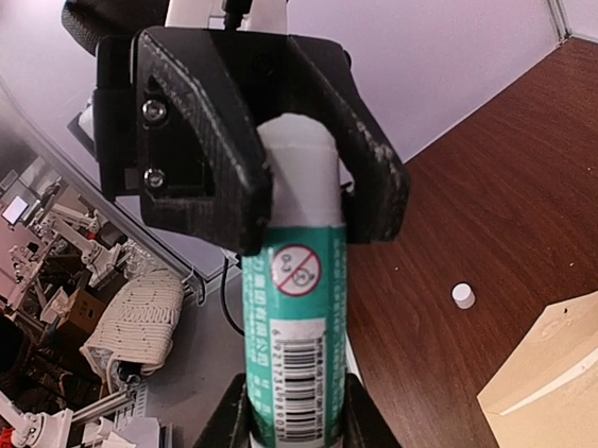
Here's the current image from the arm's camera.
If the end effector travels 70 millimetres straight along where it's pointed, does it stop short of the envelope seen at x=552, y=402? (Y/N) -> Y
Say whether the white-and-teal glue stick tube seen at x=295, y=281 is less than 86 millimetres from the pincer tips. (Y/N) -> Y
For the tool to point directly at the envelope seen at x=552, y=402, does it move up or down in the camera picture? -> In the camera picture, the jaws need to travel toward the envelope seen at x=552, y=402 by going down.
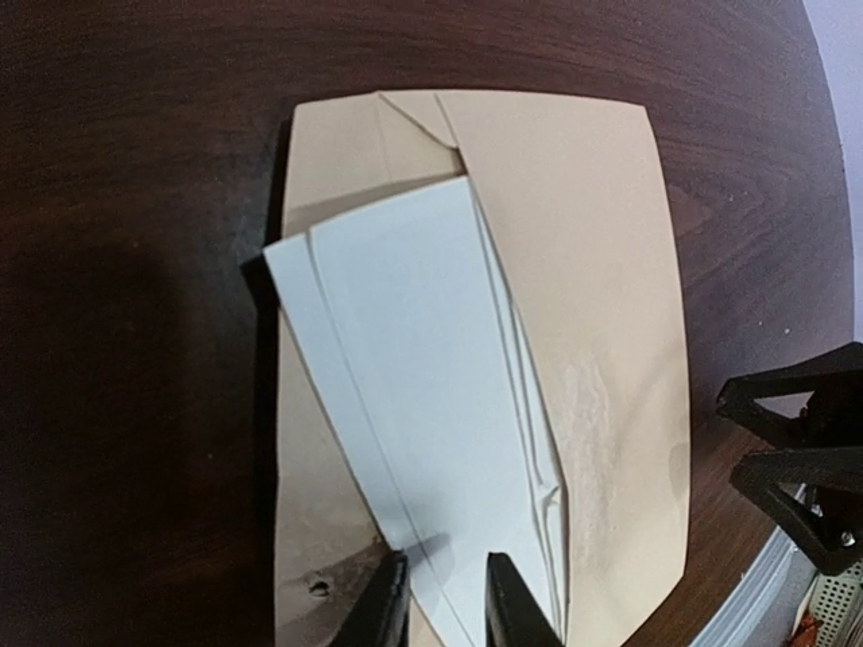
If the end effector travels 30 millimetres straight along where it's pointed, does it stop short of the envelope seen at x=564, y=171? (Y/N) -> Y
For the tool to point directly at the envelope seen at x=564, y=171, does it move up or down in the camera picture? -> In the camera picture, the jaws need to travel toward the envelope seen at x=564, y=171 by going up.
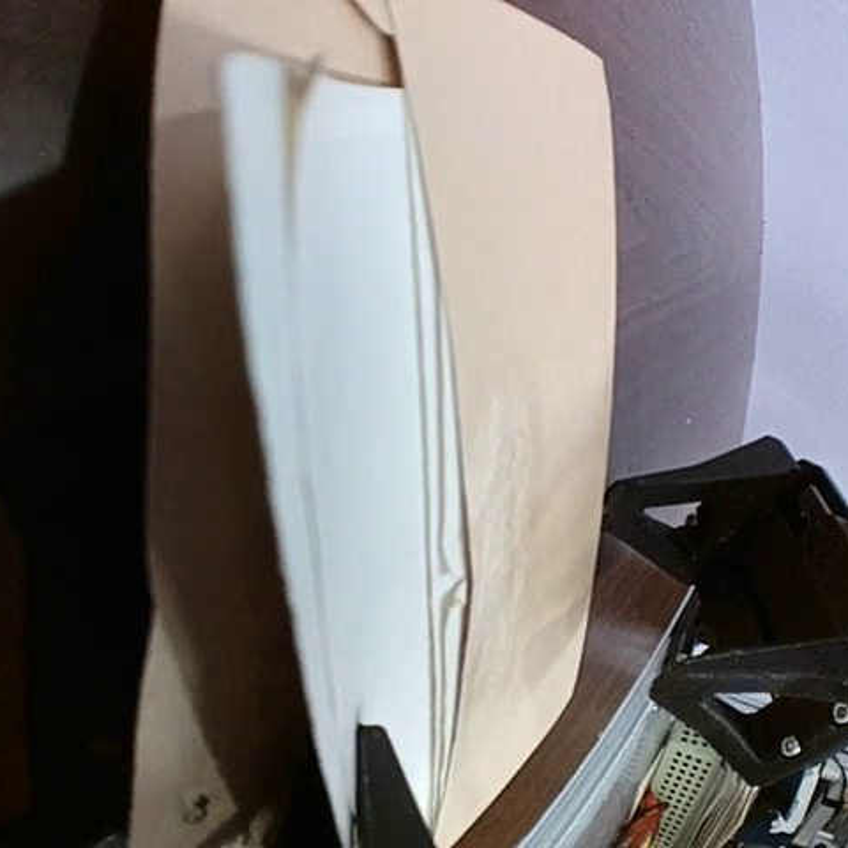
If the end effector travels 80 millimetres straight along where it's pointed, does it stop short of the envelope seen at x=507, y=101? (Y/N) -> N
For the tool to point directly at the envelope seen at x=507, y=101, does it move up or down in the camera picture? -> In the camera picture, the jaws need to travel toward the envelope seen at x=507, y=101 by going up.
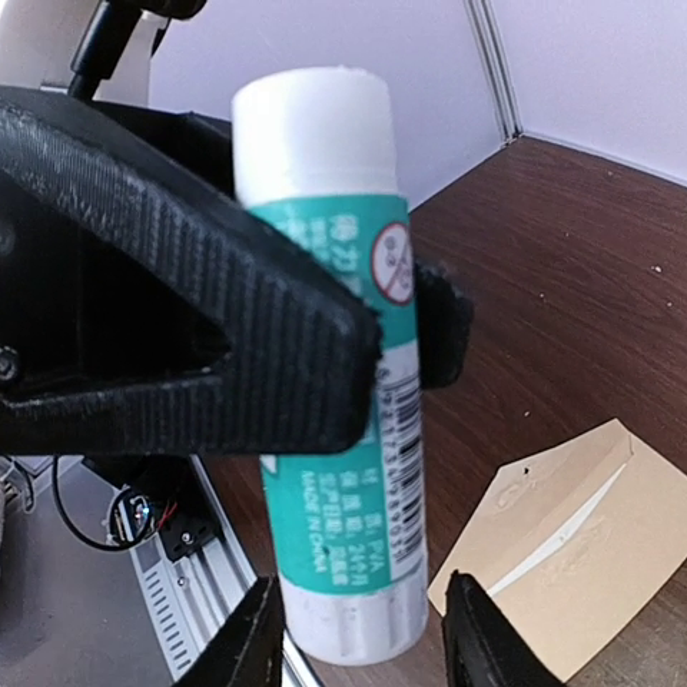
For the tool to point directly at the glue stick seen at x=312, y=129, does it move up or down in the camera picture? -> In the camera picture, the jaws need to travel toward the glue stick seen at x=312, y=129 by going up.
